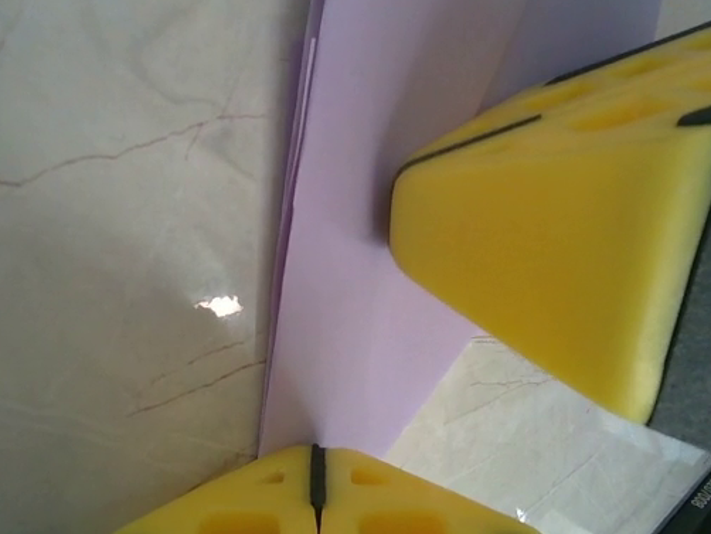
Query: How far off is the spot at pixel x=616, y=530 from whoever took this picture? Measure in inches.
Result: About 9.2in from the camera.
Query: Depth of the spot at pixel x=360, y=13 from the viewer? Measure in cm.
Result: Depth: 7.6cm.
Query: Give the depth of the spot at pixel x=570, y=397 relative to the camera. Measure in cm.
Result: The depth is 16.2cm.
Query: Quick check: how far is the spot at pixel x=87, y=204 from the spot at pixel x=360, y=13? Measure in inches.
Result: It comes to 1.7in.
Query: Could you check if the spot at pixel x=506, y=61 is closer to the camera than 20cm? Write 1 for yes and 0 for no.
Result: 1
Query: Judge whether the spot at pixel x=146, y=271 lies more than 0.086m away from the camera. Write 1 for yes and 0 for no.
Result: 0
